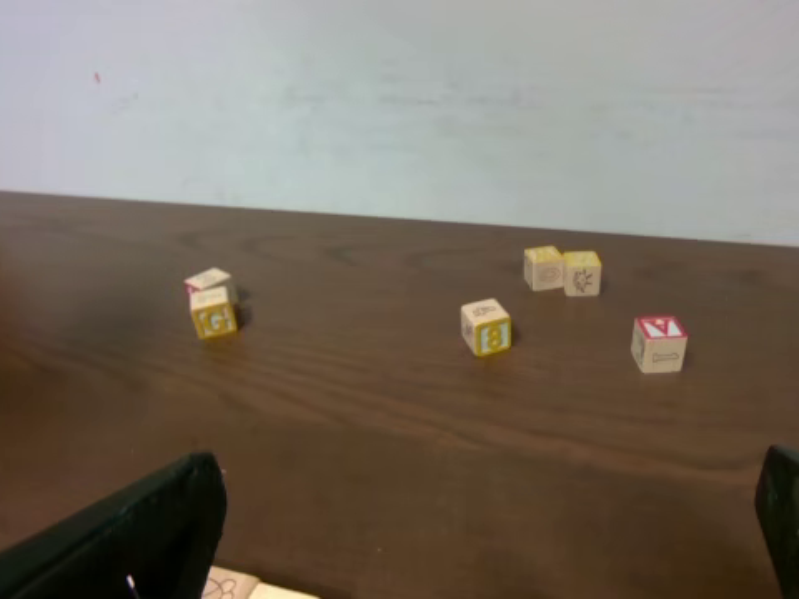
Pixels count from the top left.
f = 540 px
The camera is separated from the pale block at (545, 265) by 0.481 m.
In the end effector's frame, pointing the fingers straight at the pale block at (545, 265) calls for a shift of 0.056 m to the right and 0.103 m down.
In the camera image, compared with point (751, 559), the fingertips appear higher.
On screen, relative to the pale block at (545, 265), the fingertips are lower.
